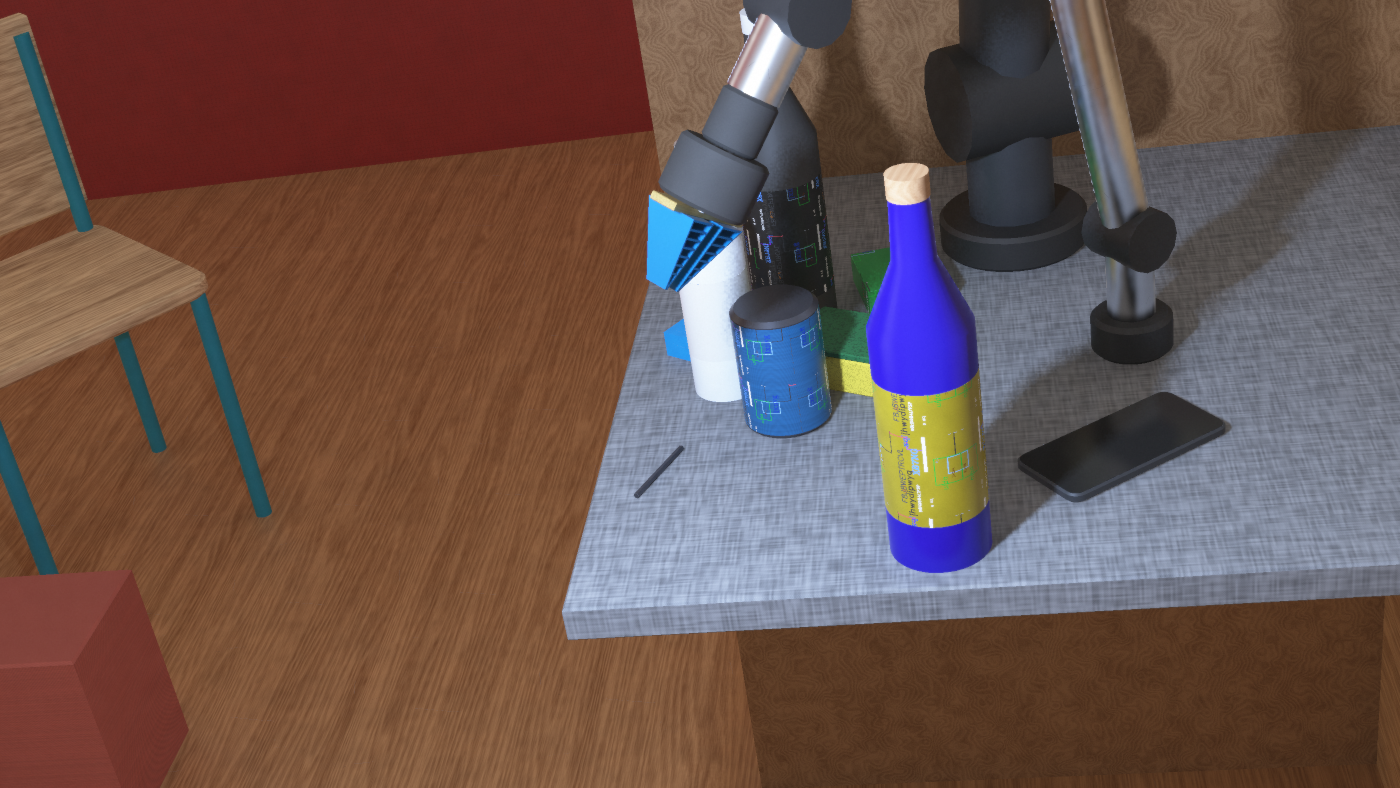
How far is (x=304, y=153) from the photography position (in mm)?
4620

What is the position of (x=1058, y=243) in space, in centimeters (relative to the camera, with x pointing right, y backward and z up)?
(33.6, -173.7, 14.1)

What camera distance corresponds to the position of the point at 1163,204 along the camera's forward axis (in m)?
1.83

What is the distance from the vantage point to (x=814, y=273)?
1661 mm

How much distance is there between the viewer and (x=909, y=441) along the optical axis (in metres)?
1.30

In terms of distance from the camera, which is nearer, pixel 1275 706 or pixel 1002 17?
pixel 1002 17

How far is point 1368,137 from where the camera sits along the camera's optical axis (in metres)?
1.89

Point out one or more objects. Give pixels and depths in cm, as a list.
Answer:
- can [781,360]: 150.4 cm
- phone [1120,446]: 144.7 cm

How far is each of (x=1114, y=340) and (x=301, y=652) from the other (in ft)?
5.53

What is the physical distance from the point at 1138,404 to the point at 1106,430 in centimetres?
4.6

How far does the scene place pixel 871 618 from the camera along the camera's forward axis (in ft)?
4.44

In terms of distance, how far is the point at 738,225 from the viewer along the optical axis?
4.263 feet

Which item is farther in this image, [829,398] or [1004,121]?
[1004,121]

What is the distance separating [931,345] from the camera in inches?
49.57

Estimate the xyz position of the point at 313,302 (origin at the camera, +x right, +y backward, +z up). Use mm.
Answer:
(-828, -3975, 196)

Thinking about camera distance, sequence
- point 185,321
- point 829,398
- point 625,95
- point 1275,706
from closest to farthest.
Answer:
point 829,398
point 1275,706
point 185,321
point 625,95

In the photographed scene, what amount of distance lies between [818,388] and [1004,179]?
335mm

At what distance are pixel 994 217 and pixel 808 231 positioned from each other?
0.708ft
